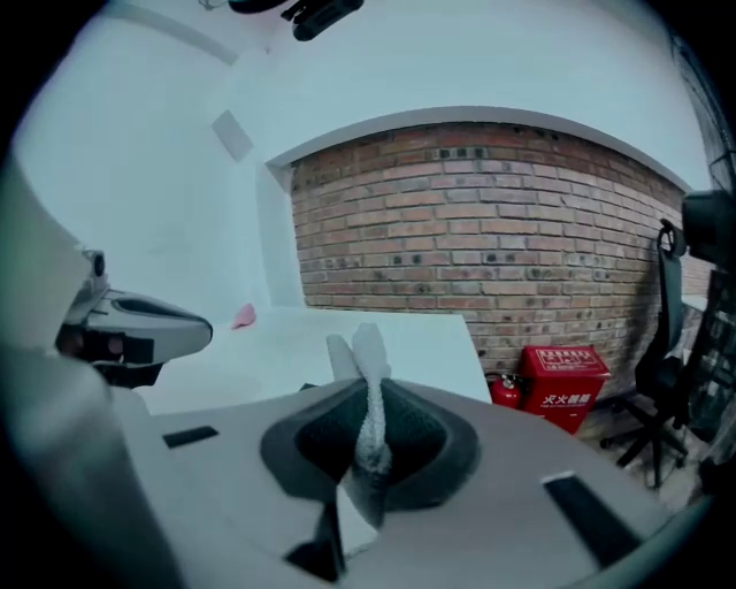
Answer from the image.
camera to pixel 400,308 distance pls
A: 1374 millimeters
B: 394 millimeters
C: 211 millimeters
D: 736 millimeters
D: 736 millimeters

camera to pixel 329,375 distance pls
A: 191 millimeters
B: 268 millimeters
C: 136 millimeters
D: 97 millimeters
B: 268 millimeters

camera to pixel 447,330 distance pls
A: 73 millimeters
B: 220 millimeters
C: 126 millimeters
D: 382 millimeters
D: 382 millimeters

